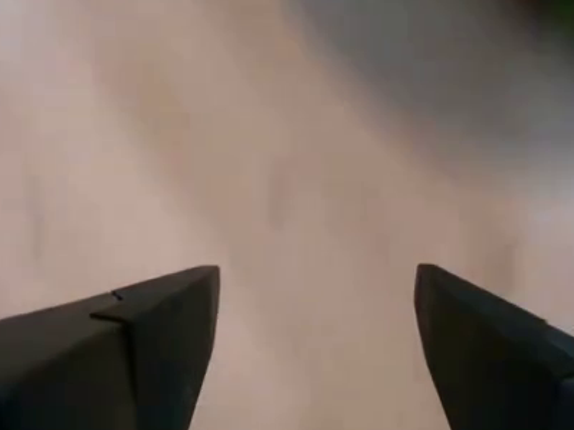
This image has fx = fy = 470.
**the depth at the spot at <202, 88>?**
0.256 metres

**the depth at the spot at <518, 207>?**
0.297 metres

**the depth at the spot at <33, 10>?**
0.238 metres

